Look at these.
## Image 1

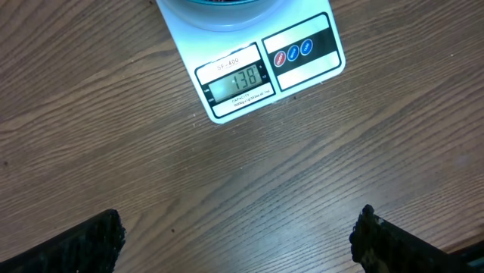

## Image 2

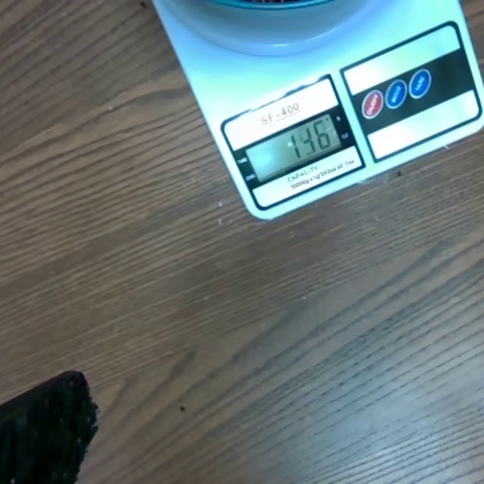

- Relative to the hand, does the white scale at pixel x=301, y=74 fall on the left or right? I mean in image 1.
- right
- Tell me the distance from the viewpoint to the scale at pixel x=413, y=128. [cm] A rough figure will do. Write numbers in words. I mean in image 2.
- twenty-five centimetres
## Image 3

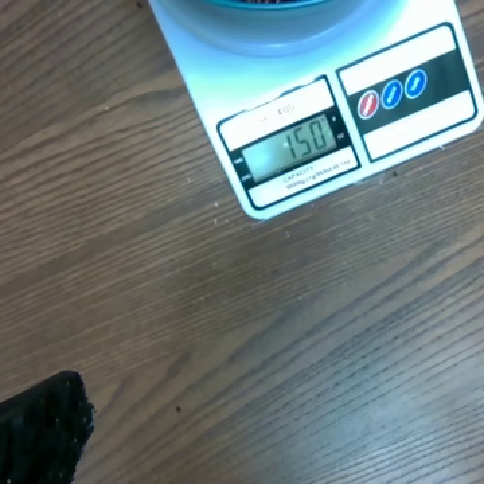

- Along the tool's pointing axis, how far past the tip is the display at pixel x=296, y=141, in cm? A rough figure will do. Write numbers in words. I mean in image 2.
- eighteen centimetres
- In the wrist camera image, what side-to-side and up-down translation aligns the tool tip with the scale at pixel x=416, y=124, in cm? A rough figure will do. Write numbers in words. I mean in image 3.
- seven centimetres right / two centimetres up
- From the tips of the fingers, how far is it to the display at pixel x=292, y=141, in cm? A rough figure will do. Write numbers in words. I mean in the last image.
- eighteen centimetres
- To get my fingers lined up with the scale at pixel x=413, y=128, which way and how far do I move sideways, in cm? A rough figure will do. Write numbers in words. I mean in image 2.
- six centimetres right
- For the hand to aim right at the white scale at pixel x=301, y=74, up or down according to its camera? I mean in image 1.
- up
